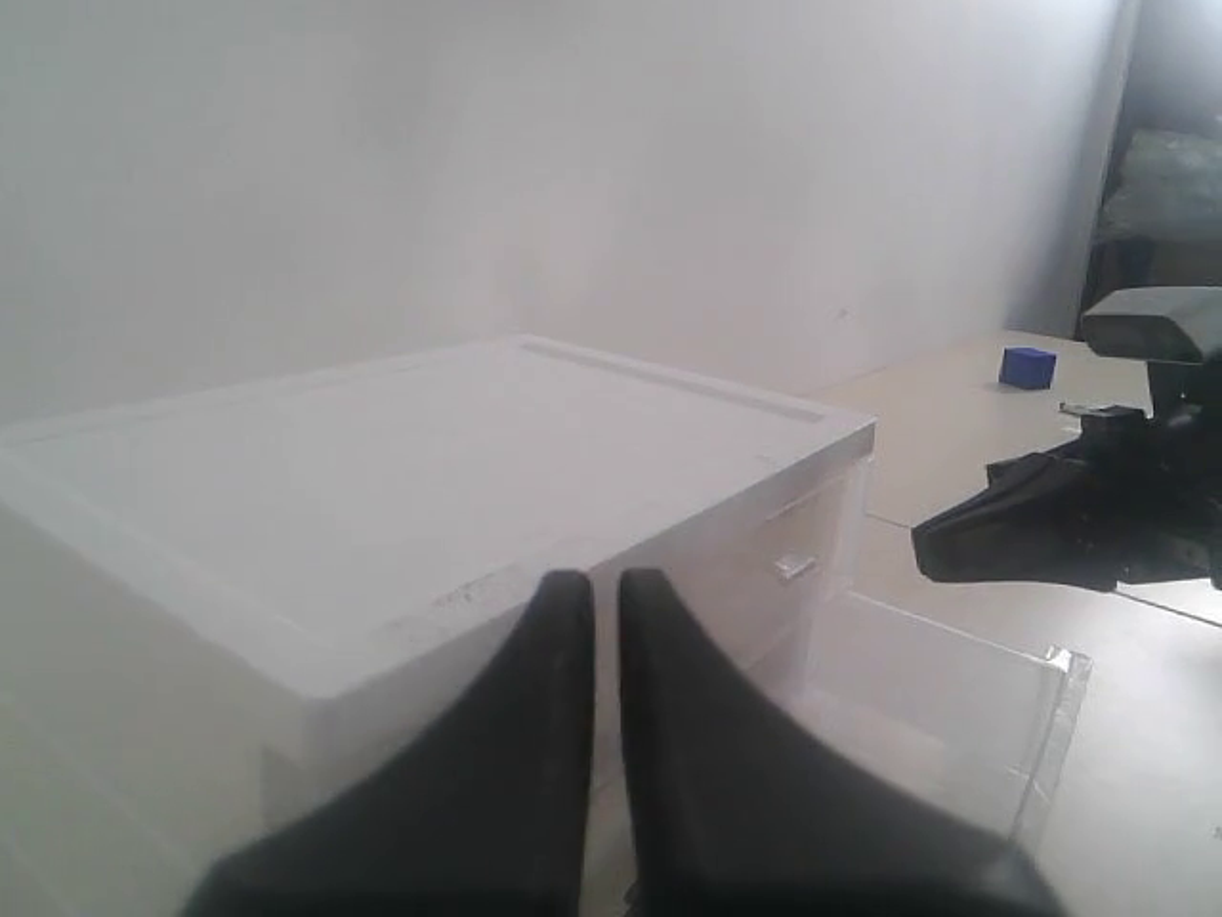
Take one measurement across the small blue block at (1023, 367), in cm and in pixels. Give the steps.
Real span ≈ 7.9 cm
Endpoints: (1001, 365), (1054, 372)
Apparent span = √((1054 − 1001)² + (372 − 365)²) = 53 px
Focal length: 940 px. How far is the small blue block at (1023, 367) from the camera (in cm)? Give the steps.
Distance = focal length × real span / apparent span = 940 × 7.9 / 53 = 140.1 cm
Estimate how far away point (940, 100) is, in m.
1.33
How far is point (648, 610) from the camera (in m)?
0.10
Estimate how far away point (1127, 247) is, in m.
2.22
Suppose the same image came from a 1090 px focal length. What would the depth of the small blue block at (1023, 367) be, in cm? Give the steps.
Distance = focal length × real span / apparent span = 1090 × 7.9 / 53 = 162.5 cm
